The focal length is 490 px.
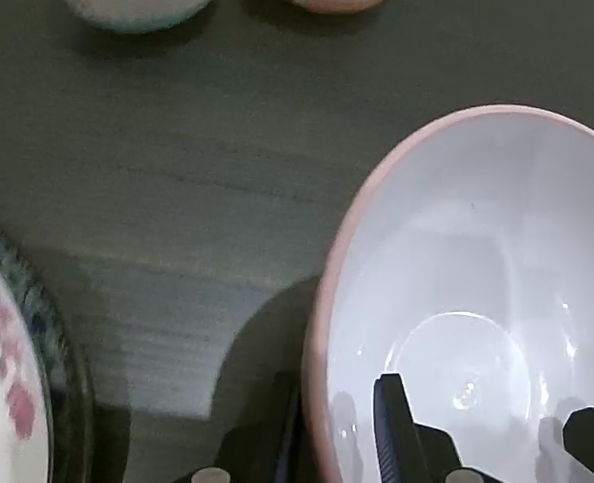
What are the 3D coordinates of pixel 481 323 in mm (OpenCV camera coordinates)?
(75, 34, 190)

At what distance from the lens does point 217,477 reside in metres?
0.08

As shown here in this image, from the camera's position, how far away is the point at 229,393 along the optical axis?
201mm

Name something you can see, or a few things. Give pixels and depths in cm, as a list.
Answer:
- large pink-rimmed white bowl (545, 279): 18.5 cm
- dark wood-grain table (201, 151): 24.0 cm

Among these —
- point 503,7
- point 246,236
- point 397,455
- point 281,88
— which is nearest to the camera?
point 397,455

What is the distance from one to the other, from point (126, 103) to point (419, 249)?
168mm

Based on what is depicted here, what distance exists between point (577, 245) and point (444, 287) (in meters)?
0.06

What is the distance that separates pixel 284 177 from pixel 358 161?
0.04m

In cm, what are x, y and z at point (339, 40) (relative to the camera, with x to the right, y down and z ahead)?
(2.5, -12.5, 28.9)

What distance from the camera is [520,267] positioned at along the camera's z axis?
18.3 centimetres

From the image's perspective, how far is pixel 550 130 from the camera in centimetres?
14.9

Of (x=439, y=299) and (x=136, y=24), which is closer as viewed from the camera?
(x=439, y=299)

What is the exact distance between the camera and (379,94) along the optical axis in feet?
0.91

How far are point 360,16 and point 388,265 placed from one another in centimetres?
20.7

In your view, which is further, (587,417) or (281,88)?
(281,88)

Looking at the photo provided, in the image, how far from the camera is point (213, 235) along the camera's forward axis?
0.742ft

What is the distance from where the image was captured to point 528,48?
0.33 metres

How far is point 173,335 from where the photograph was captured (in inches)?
8.07
